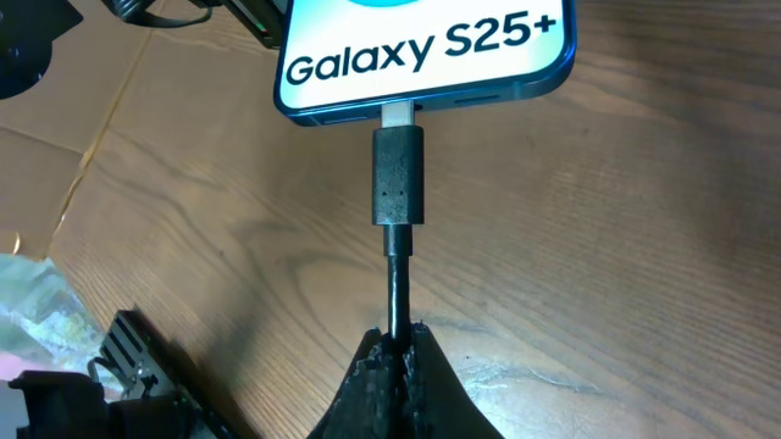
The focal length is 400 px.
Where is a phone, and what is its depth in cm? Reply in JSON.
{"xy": [448, 54], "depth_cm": 9.4}
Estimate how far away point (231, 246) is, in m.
0.461
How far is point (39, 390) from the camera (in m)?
0.290
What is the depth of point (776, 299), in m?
0.213
